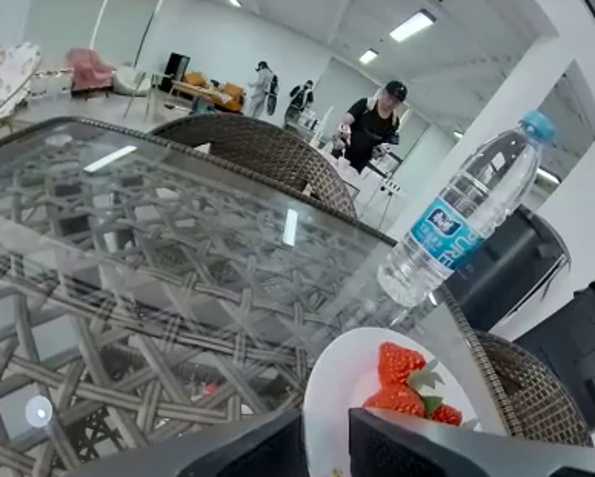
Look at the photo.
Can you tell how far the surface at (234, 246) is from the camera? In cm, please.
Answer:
19.9
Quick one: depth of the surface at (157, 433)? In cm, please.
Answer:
7.2
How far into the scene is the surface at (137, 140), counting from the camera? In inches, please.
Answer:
10.7
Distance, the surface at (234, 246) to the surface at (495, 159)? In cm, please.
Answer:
23.0
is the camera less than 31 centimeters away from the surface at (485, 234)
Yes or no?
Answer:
Yes
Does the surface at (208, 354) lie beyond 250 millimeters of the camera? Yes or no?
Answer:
No
